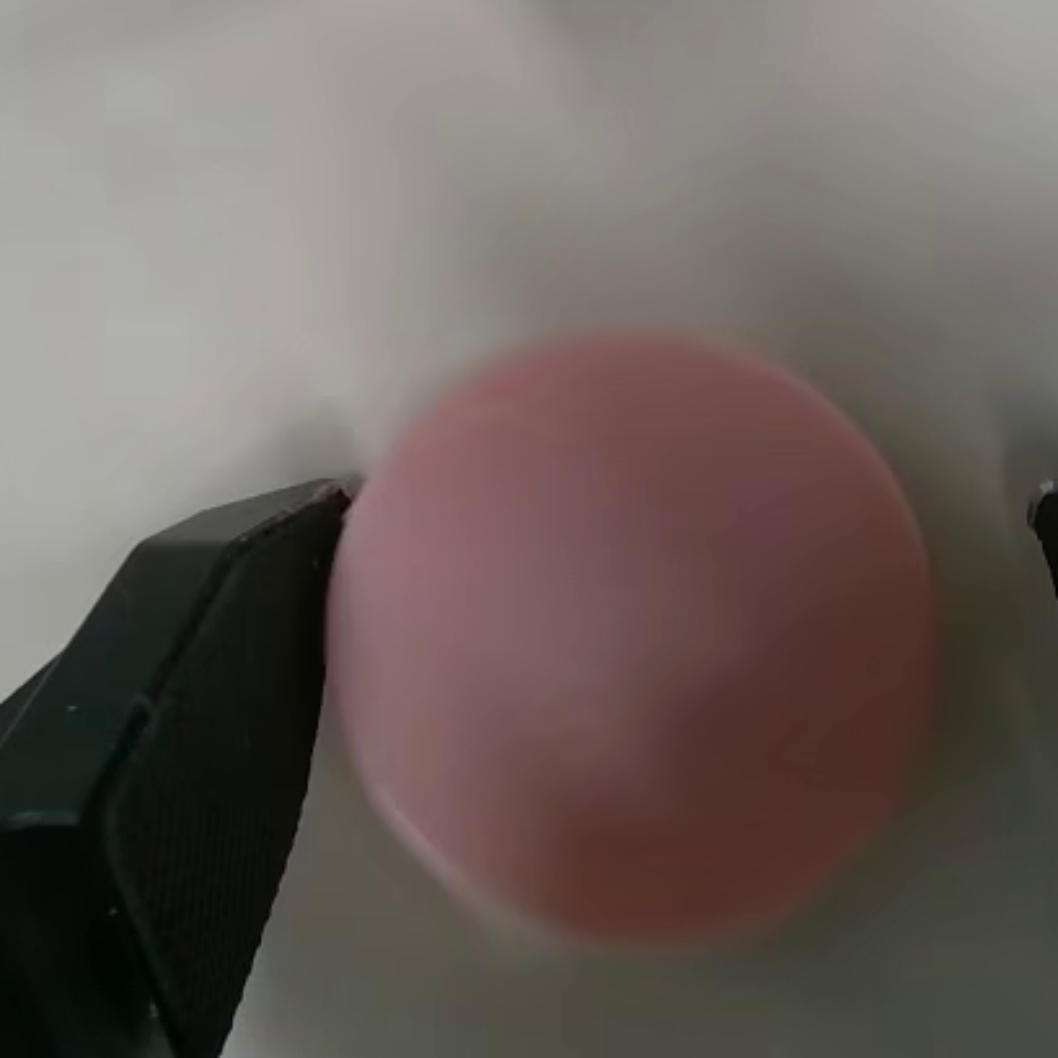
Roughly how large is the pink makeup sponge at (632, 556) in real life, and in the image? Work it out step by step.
Physical span ≈ 5.0 cm
Endpoints: (632, 337), (632, 940)
Span in pixels = 940 - 337 = 603 px
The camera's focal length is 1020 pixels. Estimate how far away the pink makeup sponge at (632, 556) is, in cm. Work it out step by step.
Distance from the camera = focal length * physical span / span in pixels = 1020 * 5.0 / 603 = 8.5 cm
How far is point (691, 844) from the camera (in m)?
0.078
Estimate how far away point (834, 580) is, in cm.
8.5
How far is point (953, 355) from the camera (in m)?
0.108
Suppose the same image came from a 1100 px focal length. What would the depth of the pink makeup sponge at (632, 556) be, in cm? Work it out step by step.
Distance from the camera = focal length * physical span / span in pixels = 1100 * 5.0 / 603 = 9.1 cm
